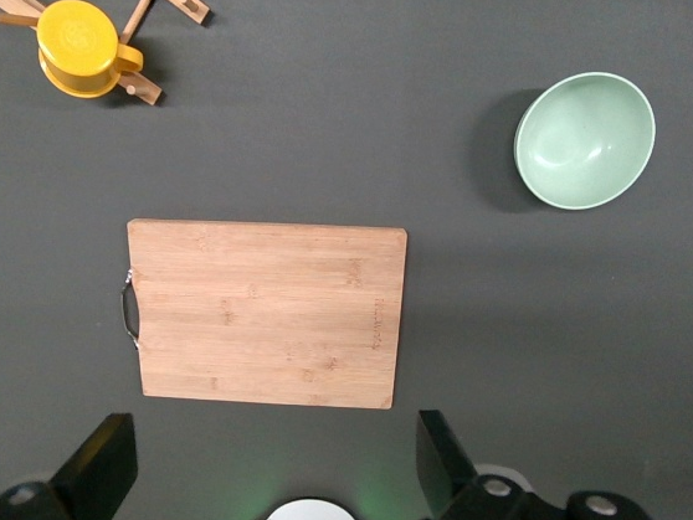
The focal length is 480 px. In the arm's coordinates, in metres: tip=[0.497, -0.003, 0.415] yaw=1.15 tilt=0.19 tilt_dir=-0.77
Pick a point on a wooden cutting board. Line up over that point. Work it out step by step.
Wooden cutting board: at (281, 314)
Where the gripper would land: (322, 219)
Error right in the picture ~ -0.052 m
Error up in the picture ~ -0.118 m
Picture right, in the arm's axes = (cos(yaw), sin(yaw)) = (cos(1.15), sin(1.15)) = (0.408, 0.913)
Picture up, in the arm's axes = (-sin(yaw), cos(yaw)) = (-0.913, 0.408)
Move = error right * picture right + error up * picture up = -0.052 * (0.408, 0.913) + (-0.118) * (-0.913, 0.408) = (0.087, -0.096) m
Goal = tip + move = (0.497, -0.003) + (0.087, -0.096) = (0.584, -0.099) m
Length of the move = sqrt(0.087**2 + (-0.096)**2) = 0.130 m
Lined up already (within 0.02 m)? 0.130 >= 0.02, so no
